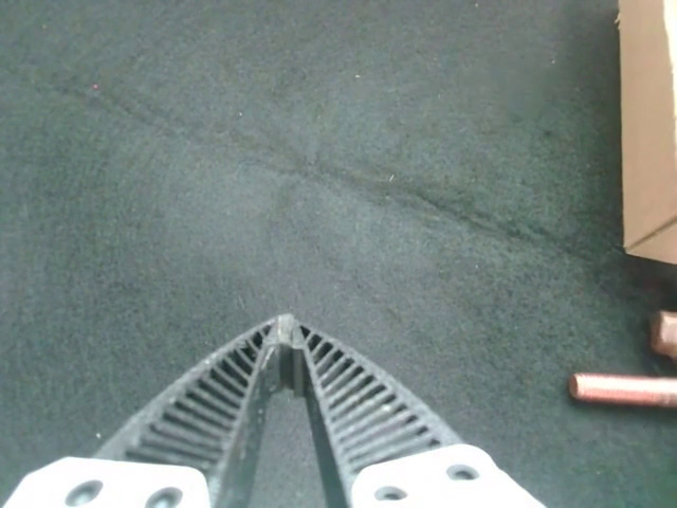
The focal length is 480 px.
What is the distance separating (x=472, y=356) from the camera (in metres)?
0.177

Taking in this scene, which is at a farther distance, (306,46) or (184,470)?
(306,46)

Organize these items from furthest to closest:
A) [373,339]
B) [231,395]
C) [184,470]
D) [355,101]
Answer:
1. [355,101]
2. [373,339]
3. [231,395]
4. [184,470]

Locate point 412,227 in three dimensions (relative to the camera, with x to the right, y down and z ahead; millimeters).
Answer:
(35, -8, 201)

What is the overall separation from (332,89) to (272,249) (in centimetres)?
8.8

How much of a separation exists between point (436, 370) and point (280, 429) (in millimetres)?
59

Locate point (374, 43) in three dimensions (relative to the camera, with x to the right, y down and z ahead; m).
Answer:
(0.024, -0.103, 0.244)

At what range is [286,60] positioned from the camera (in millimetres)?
237

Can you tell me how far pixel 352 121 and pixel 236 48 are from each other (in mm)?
72

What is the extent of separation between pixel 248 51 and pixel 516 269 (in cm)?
16.3

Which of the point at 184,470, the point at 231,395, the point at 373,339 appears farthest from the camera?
the point at 373,339

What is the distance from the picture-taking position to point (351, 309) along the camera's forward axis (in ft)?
0.605

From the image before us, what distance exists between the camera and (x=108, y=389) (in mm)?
169

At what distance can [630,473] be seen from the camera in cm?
16.1

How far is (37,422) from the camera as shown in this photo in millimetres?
164

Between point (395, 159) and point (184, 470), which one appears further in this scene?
point (395, 159)

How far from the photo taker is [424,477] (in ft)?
0.236

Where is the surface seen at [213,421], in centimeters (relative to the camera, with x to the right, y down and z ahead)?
(-2.1, 3.1, 8.6)

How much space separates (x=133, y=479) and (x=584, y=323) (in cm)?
17.1

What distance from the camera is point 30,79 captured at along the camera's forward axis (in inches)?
8.88

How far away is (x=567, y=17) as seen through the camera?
258 mm

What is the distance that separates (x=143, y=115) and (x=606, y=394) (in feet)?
0.720

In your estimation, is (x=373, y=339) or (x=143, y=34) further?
(x=143, y=34)
